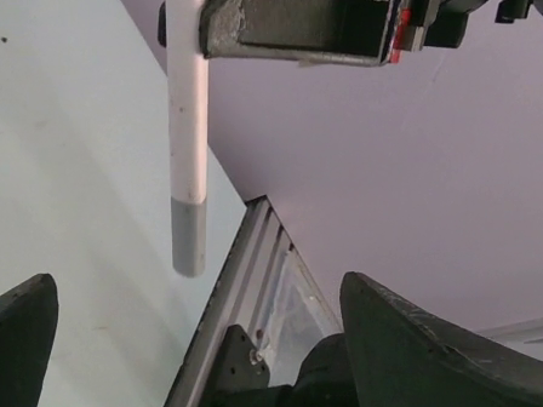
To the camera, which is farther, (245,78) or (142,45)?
(245,78)

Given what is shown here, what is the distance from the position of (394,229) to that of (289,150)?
0.163 metres

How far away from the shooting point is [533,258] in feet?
2.122

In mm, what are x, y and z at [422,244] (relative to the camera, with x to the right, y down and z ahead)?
(182, 51, 663)

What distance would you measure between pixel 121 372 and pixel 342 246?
39.5 centimetres

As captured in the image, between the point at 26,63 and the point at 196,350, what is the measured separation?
261mm

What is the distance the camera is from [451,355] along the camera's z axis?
0.295 feet

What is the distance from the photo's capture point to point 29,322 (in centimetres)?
11.8

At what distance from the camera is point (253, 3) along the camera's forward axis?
160 mm

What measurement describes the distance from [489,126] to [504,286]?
0.214 meters

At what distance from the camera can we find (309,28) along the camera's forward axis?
0.185 m

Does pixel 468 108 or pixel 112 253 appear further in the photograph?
pixel 468 108

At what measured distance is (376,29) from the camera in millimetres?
195

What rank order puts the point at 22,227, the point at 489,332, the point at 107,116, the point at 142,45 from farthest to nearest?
the point at 489,332, the point at 142,45, the point at 107,116, the point at 22,227

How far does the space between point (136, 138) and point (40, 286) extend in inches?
13.30

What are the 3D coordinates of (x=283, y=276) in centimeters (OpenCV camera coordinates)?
(1.2, 8.7, 62.2)

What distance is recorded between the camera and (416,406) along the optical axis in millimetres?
99

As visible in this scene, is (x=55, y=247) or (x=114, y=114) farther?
(x=114, y=114)

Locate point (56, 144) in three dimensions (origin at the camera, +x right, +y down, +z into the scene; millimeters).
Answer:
(-154, -42, 357)

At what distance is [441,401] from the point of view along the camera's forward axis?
8.9 centimetres

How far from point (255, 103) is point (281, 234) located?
0.558 feet

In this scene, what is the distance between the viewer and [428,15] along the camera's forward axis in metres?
0.205

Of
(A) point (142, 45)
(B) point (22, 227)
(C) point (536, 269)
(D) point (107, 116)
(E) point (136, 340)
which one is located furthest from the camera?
(C) point (536, 269)
